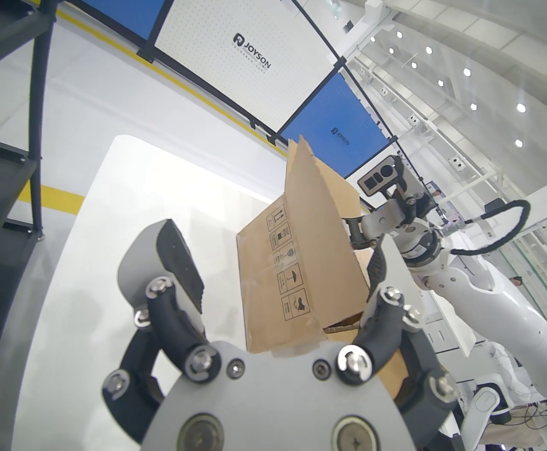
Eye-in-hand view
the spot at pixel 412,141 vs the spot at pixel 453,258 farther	the spot at pixel 412,141
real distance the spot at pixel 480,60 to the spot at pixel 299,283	281 inches
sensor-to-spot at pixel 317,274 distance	10 inches
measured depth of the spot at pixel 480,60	161 inches
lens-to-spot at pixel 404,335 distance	3 inches
